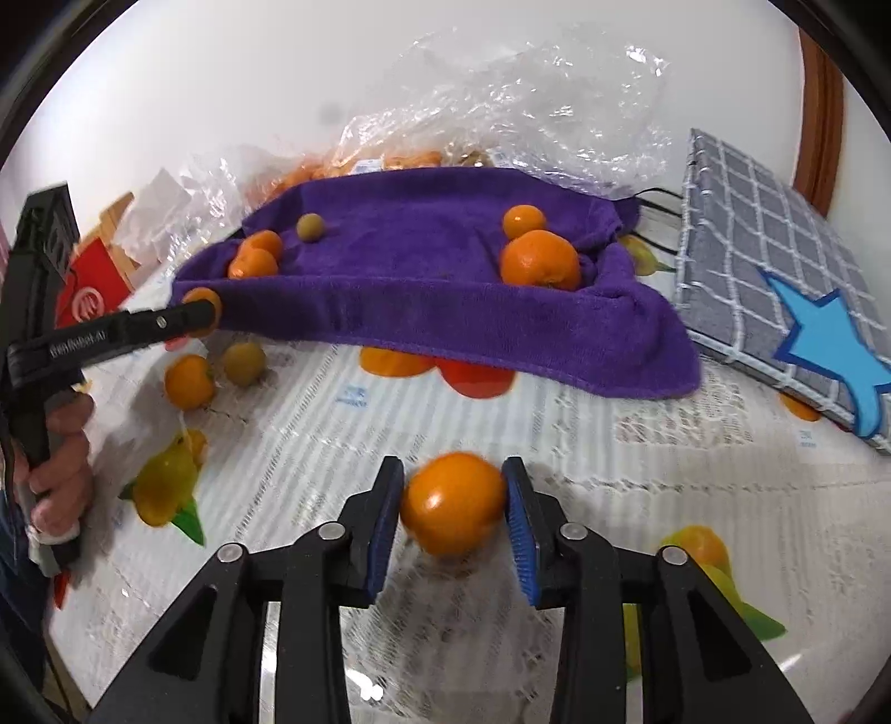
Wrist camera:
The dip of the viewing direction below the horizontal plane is 45°.
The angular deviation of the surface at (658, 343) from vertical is 32°.
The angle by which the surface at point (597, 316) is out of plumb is 39°.
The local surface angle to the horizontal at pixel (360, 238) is 1°.
